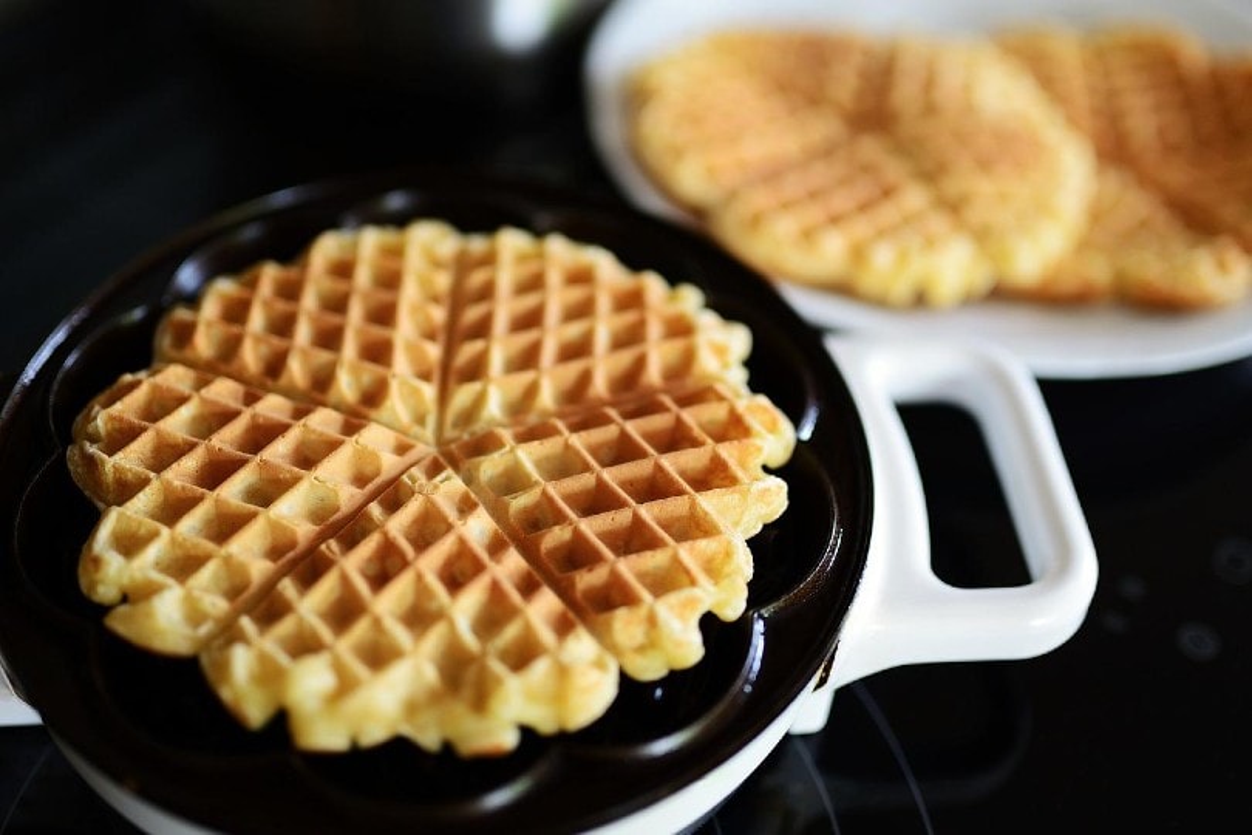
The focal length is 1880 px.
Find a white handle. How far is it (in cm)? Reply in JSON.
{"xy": [901, 517], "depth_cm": 47.3}
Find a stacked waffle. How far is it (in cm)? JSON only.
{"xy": [433, 487], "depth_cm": 46.0}
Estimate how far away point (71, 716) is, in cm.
40.8
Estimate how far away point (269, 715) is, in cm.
41.5
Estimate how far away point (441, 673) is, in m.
0.424
